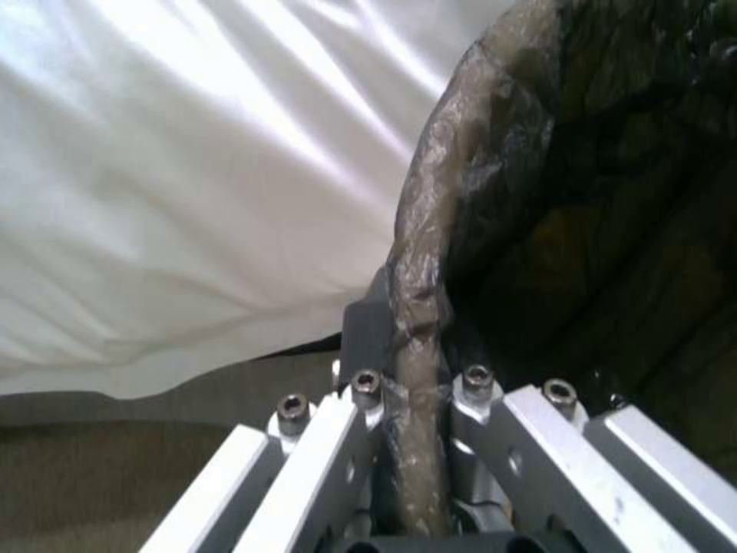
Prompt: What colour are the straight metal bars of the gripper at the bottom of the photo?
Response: Silver-grey

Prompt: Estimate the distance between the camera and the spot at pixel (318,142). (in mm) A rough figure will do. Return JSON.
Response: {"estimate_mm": 216}

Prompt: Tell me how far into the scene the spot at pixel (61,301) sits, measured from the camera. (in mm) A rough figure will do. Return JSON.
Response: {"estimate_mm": 254}

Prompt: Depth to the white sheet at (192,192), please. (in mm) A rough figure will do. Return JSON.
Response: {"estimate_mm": 223}

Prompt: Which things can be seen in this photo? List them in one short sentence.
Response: There is a creased white sheet, a rim covered in thin dark plastic, a brownish surface and a metal gripper with bolts.

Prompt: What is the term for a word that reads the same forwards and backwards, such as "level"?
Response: A palindrome

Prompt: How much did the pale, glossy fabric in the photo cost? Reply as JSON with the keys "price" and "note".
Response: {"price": null, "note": "The photo can't show what the fabric cost."}

